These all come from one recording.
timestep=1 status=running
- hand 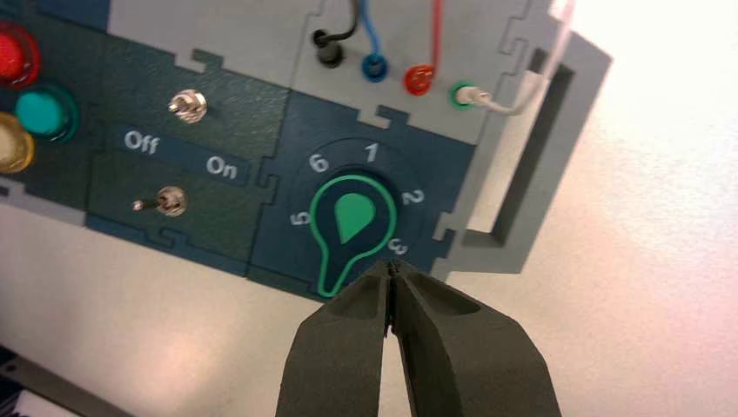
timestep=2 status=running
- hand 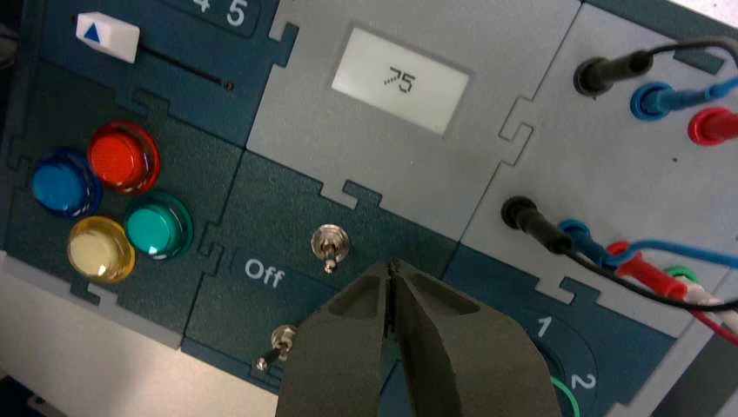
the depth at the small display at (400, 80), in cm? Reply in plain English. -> It's about 14.4 cm away.
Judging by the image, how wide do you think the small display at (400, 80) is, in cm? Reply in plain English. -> 2.5 cm wide.
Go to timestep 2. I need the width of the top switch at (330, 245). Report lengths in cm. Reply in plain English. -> That'd be about 1.8 cm.
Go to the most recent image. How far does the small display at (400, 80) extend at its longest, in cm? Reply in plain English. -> 4.9 cm or so.
